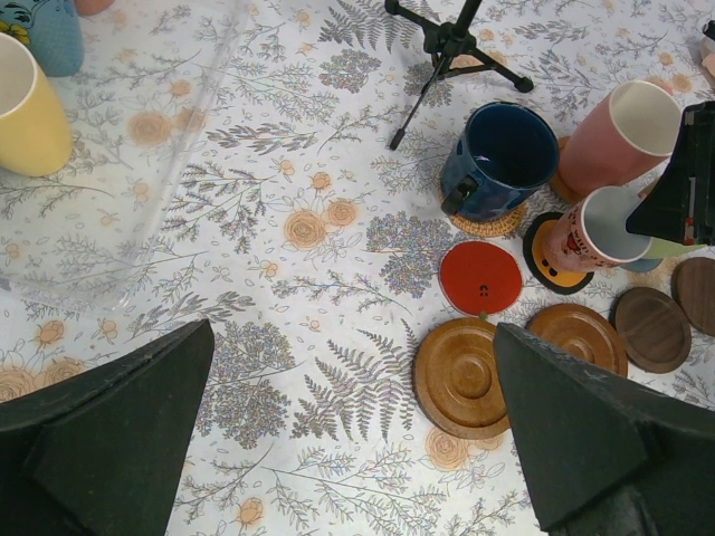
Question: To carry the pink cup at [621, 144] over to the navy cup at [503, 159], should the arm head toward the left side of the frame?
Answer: yes

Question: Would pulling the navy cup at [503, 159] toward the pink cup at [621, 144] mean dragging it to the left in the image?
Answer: no

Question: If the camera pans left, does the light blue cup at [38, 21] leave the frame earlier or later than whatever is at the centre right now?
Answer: later

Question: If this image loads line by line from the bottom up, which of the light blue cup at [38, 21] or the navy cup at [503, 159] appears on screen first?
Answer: the navy cup

